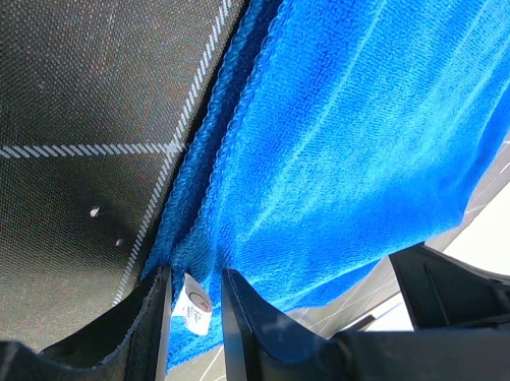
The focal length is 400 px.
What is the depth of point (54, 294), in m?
0.122
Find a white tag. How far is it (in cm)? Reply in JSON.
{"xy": [193, 306], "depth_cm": 14.7}
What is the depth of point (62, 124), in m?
0.085
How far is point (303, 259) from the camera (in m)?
0.198
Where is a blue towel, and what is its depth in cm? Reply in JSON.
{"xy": [360, 115], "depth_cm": 15.1}
